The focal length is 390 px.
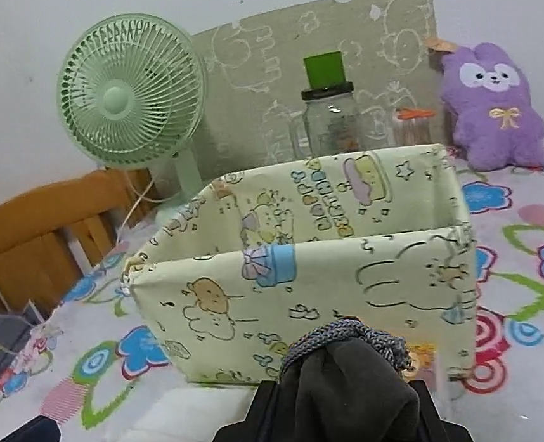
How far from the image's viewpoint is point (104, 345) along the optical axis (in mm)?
337

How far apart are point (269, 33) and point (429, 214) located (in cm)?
45.6

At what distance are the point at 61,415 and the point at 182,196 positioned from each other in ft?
1.385

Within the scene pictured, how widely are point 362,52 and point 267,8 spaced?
173 millimetres

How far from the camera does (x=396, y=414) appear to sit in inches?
3.15

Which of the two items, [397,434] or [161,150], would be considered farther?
[161,150]

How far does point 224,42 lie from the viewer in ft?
2.035

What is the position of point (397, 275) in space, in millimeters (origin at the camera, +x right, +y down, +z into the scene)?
(56, 24, 167)

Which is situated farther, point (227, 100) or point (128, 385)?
point (227, 100)

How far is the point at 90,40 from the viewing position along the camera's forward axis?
43.4cm

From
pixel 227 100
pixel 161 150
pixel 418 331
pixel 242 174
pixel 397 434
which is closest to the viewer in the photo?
pixel 397 434

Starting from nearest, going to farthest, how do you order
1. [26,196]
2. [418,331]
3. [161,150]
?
1. [418,331]
2. [161,150]
3. [26,196]

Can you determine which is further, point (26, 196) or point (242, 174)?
point (26, 196)

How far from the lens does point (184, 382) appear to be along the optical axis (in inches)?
10.21

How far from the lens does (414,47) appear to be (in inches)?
21.97

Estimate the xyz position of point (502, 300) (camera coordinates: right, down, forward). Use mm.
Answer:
(161, 52, 235)

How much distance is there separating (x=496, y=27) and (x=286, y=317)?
0.594 meters

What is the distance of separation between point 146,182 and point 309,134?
0.362 metres

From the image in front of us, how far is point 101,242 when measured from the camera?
80.1cm

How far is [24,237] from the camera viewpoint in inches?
33.22

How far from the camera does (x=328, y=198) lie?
316 millimetres

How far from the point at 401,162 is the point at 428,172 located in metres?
0.022

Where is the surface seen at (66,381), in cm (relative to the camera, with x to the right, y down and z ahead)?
(-19.6, 13.4, 30.3)
